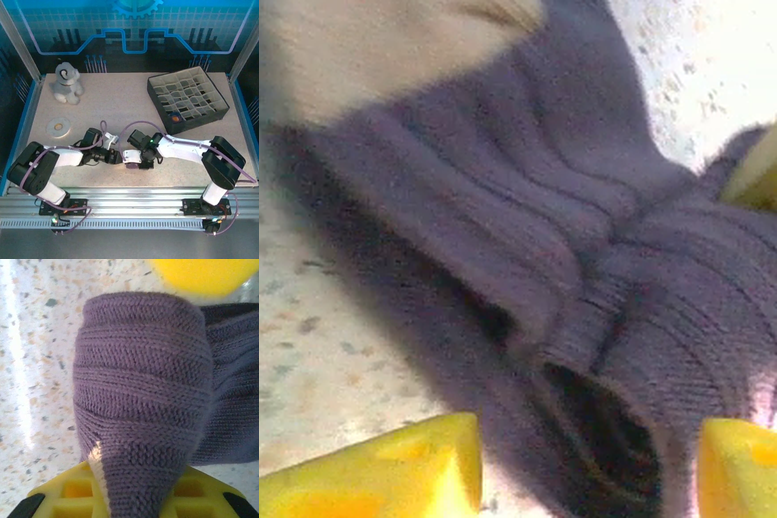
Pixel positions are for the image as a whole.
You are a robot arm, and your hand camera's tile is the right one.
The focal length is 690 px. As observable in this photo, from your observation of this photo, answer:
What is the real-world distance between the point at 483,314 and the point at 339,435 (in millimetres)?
30

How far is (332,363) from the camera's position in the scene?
0.365 ft

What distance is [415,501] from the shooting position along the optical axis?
0.232ft

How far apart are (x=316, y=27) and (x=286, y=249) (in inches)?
1.40

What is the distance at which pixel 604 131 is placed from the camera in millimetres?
141

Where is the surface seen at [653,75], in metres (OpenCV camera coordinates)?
(0.036, -0.048, 0.176)

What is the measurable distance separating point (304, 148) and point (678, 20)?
4.77 inches

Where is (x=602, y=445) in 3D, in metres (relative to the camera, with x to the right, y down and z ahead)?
(0.015, 0.032, 0.122)

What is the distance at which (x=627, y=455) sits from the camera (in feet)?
0.399

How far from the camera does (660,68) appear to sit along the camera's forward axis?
7.04 inches

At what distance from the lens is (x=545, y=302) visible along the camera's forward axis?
11.4 cm

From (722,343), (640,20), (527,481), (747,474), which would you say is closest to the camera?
(747,474)

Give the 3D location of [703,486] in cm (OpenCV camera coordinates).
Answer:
(2.1, 2.6, 7.9)

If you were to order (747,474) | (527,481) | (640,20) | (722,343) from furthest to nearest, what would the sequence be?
(640,20)
(527,481)
(722,343)
(747,474)

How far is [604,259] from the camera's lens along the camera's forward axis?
11.9 cm

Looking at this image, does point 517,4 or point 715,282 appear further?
point 517,4

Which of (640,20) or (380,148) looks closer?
(380,148)

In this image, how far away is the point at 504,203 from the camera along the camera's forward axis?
0.118 meters

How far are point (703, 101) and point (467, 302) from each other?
108 millimetres

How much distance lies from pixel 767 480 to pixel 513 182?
0.068m

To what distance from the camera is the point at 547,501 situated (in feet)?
0.418

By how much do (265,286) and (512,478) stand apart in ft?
0.193

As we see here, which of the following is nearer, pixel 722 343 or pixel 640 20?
pixel 722 343
